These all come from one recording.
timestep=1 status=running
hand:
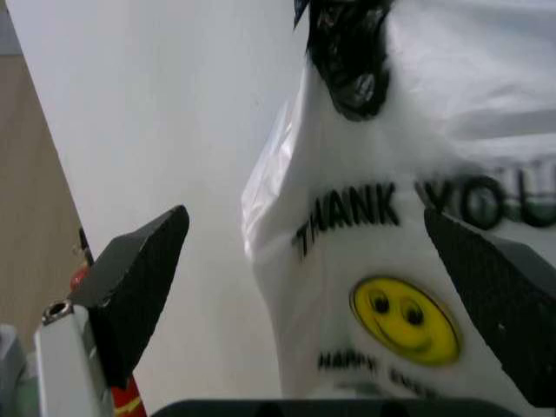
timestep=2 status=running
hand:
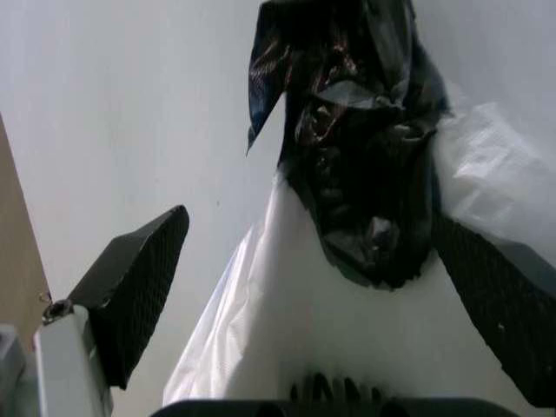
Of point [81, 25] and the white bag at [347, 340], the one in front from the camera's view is the white bag at [347, 340].
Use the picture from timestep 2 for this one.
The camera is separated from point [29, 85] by 47.2 centimetres.
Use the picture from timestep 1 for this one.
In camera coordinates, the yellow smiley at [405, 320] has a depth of 26.9 centimetres.
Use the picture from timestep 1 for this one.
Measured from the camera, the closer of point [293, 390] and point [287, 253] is point [287, 253].
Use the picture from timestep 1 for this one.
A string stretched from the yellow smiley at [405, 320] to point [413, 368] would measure 3.9 centimetres.
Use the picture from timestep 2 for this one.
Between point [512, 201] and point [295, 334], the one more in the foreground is point [512, 201].
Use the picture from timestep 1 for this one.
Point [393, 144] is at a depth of 24.8 centimetres.
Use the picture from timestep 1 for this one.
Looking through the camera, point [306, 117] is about 26.7 centimetres away.
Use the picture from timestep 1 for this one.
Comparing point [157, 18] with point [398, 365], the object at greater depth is point [157, 18].
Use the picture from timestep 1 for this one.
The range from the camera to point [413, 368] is 27.3 centimetres.
